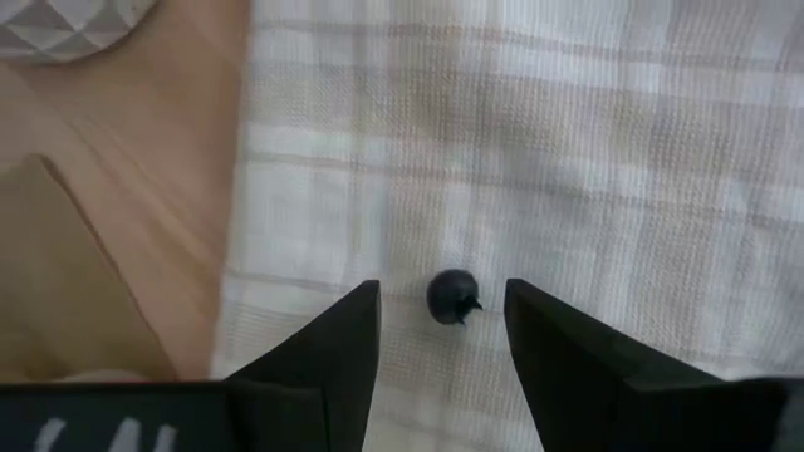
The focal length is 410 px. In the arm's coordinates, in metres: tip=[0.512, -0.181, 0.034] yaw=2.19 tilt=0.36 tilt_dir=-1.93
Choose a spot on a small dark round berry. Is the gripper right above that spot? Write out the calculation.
Small dark round berry: pixel (454, 298)
Spot straight below the gripper: (451, 292)
Error right in the picture ≈ 0.000 m
Error up in the picture ≈ -0.001 m
Picture right, in the arm's axes = (cos(yaw), sin(yaw)) = (cos(2.19), sin(2.19)) = (-0.580, 0.814)
Picture up, in the arm's axes = (-sin(yaw), cos(yaw)) = (-0.814, -0.580)
Move = error right × picture right + error up × picture up = 0.000 × (-0.580, 0.814) + (-0.001) × (-0.814, -0.580) = (0.001, 0.001) m
Target = tip + move = (0.512, -0.181) + (0.001, 0.001) = (0.513, -0.180) m
Distance to move = √(0.001² + 0.001²) = 0.001 m
Lined up (within 0.02 m)? 0.001 < 0.02, so yes
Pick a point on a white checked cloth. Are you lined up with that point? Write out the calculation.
White checked cloth: pixel (567, 138)
Spot straight below the gripper: (451, 292)
Error right in the picture ≈ 0.031 m
Error up in the picture ≈ 0.043 m
Picture right, in the arm's axes = (cos(yaw), sin(yaw)) = (cos(2.19), sin(2.19)) = (-0.580, 0.814)
Picture up, in the arm's axes = (-sin(yaw), cos(yaw)) = (-0.814, -0.580)
Move = error right × picture right + error up × picture up = 0.031 × (-0.580, 0.814) + 0.043 × (-0.814, -0.580) = (-0.053, 0.000) m
Target = tip + move = (0.512, -0.181) + (-0.053, 0.000) = (0.459, -0.181) m
Distance to move = √((-0.053)² + 0.000²) = 0.053 m
Lined up (within 0.02 m)? 0.053 ≥ 0.02, so no
